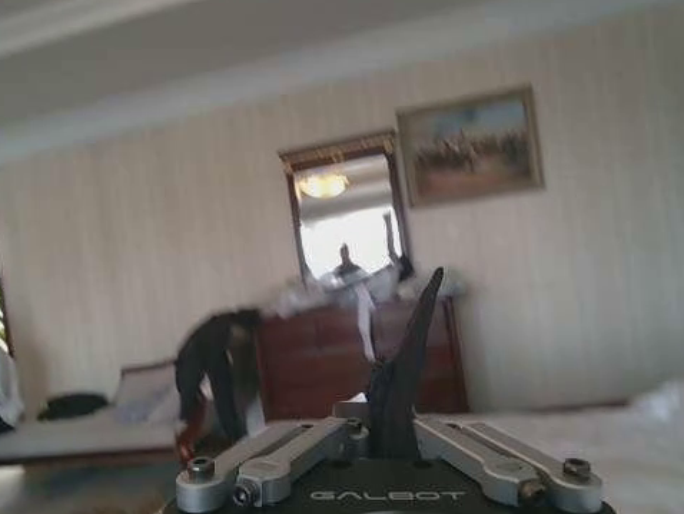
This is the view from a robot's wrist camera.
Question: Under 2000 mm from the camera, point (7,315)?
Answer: Nope.

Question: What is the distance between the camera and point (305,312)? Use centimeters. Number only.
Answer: 319.5

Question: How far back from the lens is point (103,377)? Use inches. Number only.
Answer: 159.2

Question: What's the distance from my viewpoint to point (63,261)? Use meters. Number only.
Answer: 4.131

